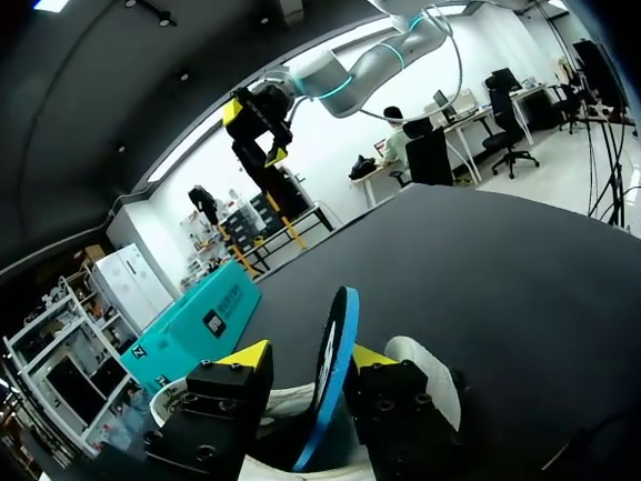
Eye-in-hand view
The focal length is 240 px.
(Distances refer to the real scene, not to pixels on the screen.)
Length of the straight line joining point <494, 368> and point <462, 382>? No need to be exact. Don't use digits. Three centimetres
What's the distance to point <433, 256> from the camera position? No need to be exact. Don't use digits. Thirty-seven centimetres
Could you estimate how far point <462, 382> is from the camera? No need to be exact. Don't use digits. Fifteen centimetres
